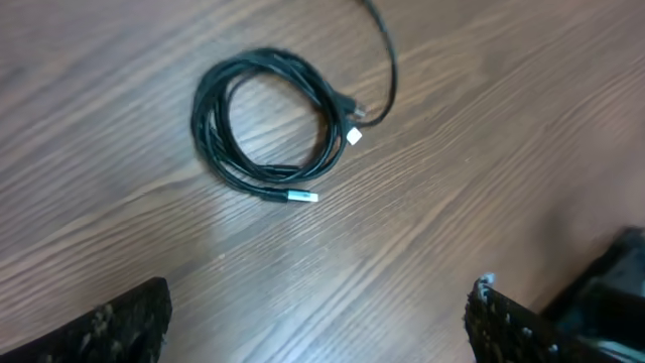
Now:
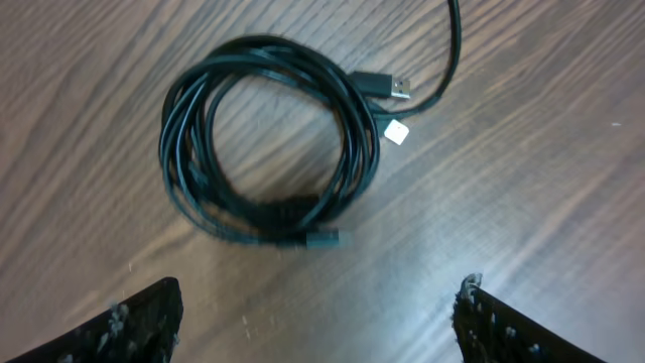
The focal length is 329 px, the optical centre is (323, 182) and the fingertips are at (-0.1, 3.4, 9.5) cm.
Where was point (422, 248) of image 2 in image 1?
[356, 218]
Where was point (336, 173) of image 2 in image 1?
[315, 152]
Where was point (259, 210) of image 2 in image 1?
[257, 167]
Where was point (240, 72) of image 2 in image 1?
[259, 70]
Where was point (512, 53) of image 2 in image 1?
[419, 108]
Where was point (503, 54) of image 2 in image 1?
[414, 108]
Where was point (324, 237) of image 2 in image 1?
[301, 194]
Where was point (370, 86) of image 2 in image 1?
[343, 102]
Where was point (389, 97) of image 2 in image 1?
[353, 113]
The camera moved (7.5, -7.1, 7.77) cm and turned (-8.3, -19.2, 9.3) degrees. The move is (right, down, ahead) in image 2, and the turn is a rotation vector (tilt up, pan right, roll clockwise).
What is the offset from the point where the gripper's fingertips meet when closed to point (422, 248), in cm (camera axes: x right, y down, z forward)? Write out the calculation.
Match in image 1: (356, 218)
Lens distortion: small
Without the rotation = (356, 218) rotated by (8.3, 19.2, -9.3) degrees = (477, 155)
Shift in y = 155 - 248 = -93 px
Pixels from centre = 155 - 182 = -27 px
Depth = (focal length * move down - pixels from centre * move ahead) / shift = (329 * (-7.1) - (-27) * 7.77) / (-93) = (-2335.9 - (-209.79)) / (-93) = -2126.11 / (-93) = 22.9 cm
Right of the camera = (x - centre x) * depth / focal length = (422 - 323) * 22.9 / 329 = 6.9 cm
Down from the camera = (y - centre y) * depth / focal length = (248 - 182) * 22.9 / 329 = 4.6 cm
From the fingertips = (right, down, depth) - fingertips = (6.9, 4.6, 22.9) - (-0.1, 3.4, 9.5) = (7.0, 1.2, 13.4) cm
Between the fingers? no
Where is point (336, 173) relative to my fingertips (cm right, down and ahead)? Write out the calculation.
Match in image 1: (315, 152)
Lens distortion: small
Without the rotation = (315, 152) rotated by (8.3, 19.2, -9.3) degrees = (420, 92)
Shift in x = 420 - 336 = 84 px
Pixels from centre = 420 - 323 = 97 px
Depth = (focal length * move right - pixels from centre * move ahead) / shift = (329 * 7.5 - 97 * 7.77) / 84 = (2467.5 - 753.69) / 84 = 1713.81 / 84 = 20.4 cm
Right of the camera = (x - centre x) * depth / focal length = (336 - 323) * 20.4 / 329 = 0.8 cm
Down from the camera = (y - centre y) * depth / focal length = (173 - 182) * 20.4 / 329 = -0.6 cm
From the fingertips = (right, down, depth) - fingertips = (0.8, -0.6, 20.4) - (-0.1, 3.4, 9.5) = (0.9, -4.0, 10.9) cm
Between the fingers? no
